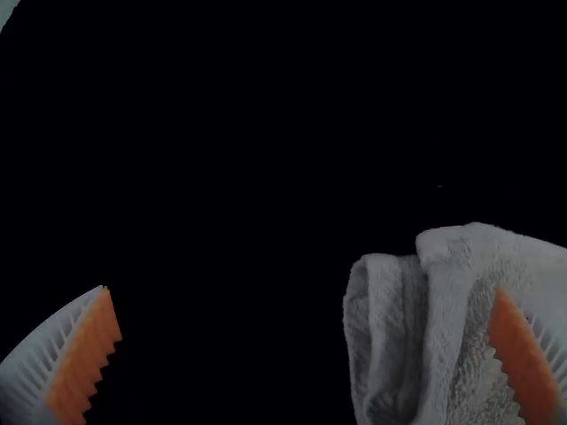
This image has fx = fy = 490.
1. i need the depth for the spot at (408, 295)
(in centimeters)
around 17.8 centimeters
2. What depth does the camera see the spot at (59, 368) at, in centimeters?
around 9.0 centimeters
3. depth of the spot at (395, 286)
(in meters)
around 0.179 meters
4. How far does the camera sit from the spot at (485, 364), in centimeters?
around 17.1 centimeters
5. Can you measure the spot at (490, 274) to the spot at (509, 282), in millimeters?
around 11 millimeters
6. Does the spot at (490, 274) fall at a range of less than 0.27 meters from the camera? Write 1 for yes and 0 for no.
1
